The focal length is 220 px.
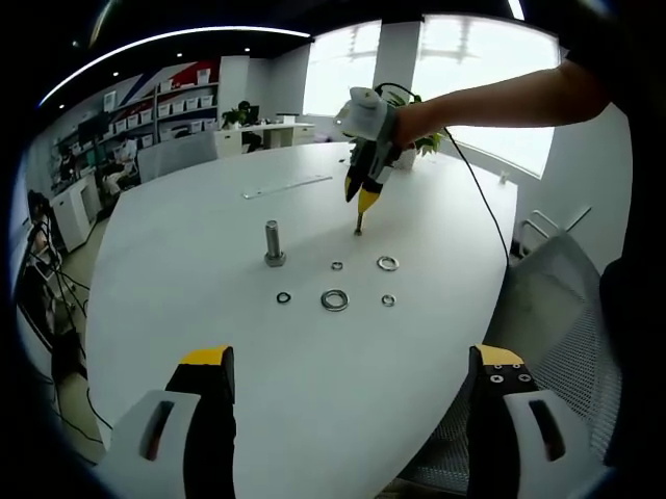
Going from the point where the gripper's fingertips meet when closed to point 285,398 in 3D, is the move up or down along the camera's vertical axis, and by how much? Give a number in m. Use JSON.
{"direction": "down", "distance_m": 0.075}

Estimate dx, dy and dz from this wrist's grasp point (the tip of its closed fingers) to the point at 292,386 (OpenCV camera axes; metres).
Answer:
(-0.054, 0.067, 0.064)

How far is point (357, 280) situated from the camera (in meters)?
0.311

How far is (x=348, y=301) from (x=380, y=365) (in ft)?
0.307

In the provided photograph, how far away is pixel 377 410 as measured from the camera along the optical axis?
0.167m

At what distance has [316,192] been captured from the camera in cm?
57.0

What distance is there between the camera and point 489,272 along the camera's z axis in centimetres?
35.9

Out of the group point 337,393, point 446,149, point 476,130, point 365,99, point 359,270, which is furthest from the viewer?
point 446,149

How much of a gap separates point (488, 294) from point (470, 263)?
85 mm

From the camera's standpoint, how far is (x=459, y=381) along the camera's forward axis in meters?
0.191

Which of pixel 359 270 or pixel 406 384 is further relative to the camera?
pixel 359 270

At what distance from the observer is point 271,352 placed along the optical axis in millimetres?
206

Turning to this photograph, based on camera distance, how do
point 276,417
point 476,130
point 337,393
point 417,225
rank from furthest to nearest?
point 476,130 → point 417,225 → point 337,393 → point 276,417

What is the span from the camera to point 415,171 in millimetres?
943

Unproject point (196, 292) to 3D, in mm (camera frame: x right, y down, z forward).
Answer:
(-207, 53, 251)

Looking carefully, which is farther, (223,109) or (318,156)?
(223,109)

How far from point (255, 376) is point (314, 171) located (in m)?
0.704

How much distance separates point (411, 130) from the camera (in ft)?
0.893

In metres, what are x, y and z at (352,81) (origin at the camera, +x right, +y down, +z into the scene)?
(0.108, -2.825, 2.779)

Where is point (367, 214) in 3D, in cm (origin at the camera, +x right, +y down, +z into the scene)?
(5.0, -9.0, 48.9)

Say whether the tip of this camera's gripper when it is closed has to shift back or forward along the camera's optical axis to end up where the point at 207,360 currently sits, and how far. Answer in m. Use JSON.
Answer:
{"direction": "back", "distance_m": 0.036}

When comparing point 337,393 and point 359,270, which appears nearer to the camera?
point 337,393

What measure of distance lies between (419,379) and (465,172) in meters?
1.439

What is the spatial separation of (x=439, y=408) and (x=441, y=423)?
1.8 centimetres

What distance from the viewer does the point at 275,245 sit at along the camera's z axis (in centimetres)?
30.5

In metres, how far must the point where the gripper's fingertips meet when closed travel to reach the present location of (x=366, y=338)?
0.126

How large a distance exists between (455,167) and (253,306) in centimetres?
150.3
